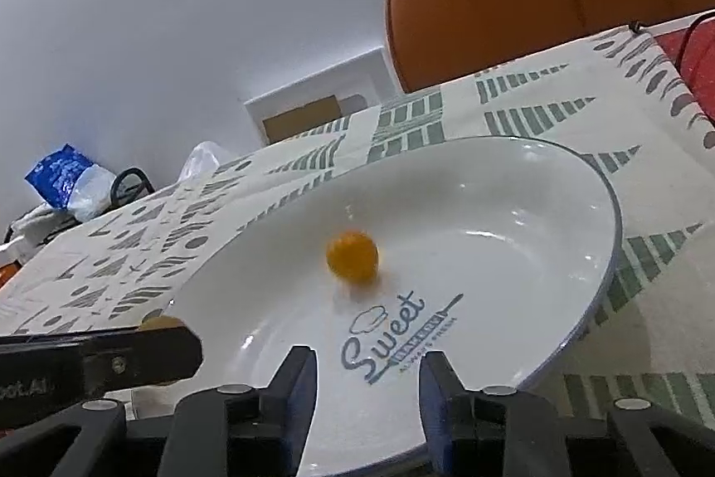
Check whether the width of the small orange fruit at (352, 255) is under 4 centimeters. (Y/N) Y
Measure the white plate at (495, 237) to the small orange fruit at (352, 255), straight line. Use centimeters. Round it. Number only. 7
